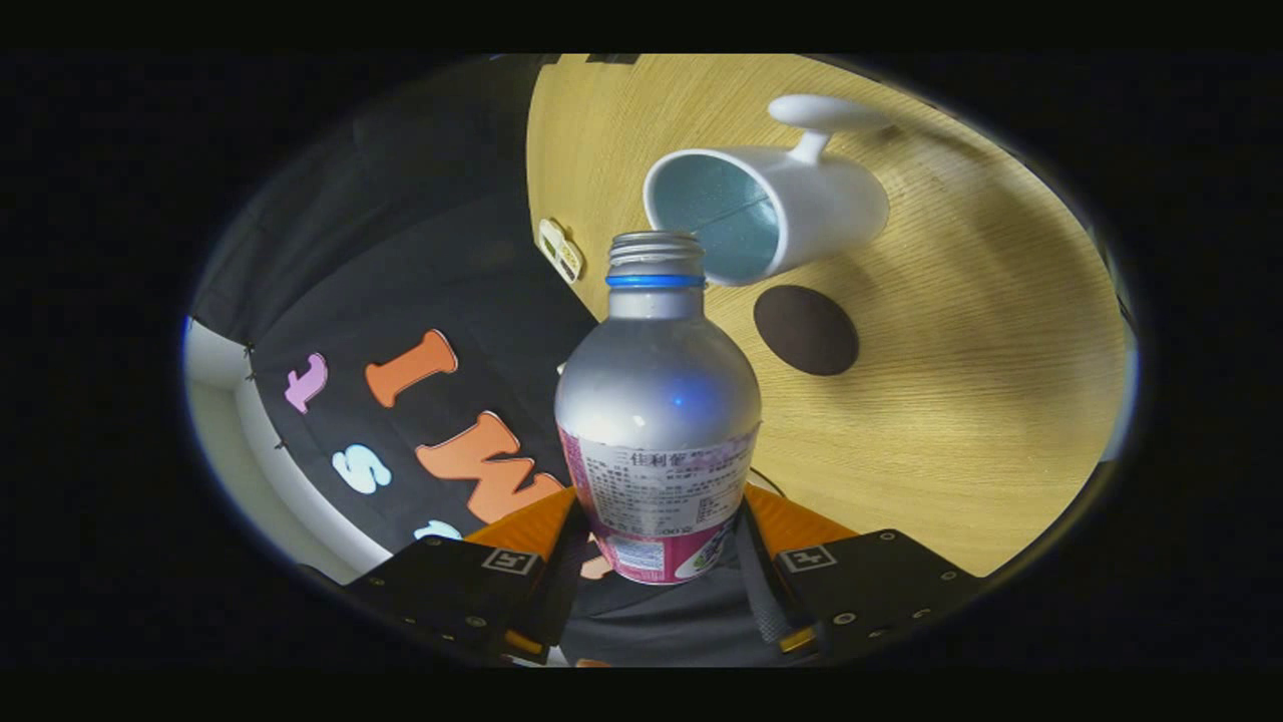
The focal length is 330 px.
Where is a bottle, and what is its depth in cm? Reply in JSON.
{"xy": [657, 389], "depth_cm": 7.8}
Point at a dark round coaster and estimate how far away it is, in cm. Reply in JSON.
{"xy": [804, 322], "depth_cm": 21.0}
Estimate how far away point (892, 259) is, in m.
0.12
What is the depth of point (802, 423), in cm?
29.0
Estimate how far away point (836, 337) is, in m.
0.19
